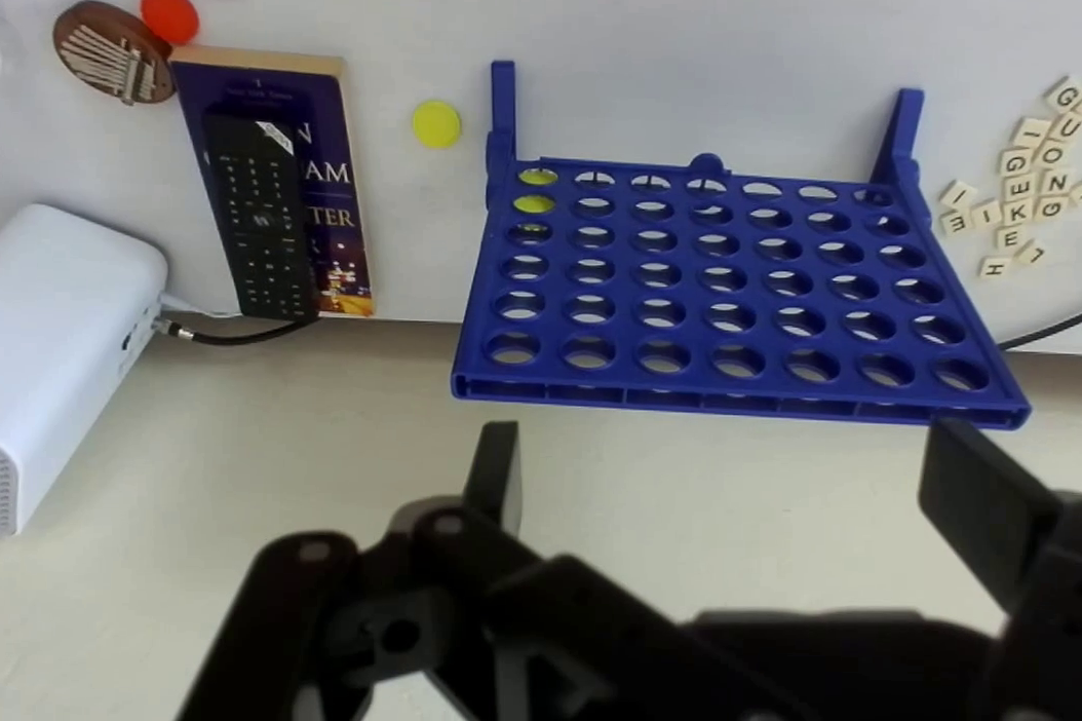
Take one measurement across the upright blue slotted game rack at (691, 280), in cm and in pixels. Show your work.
Physical size ~ 25.5 cm
Opposite edges: (485, 230), (948, 261)
Size in pixels = sqrt((948 - 485)**2 + (261 - 230)**2) = 464 px
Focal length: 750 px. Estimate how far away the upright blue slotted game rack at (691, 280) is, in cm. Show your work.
Depth = focal length * physical size / size in pixels = 750 * 25.5 / 464 = 41.2 cm
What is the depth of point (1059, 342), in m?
0.617
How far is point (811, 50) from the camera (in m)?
0.469
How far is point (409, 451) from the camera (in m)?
0.591
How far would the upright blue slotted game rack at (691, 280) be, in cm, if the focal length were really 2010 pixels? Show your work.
Depth = focal length * physical size / size in pixels = 2010 * 25.5 / 464 = 110.5 cm
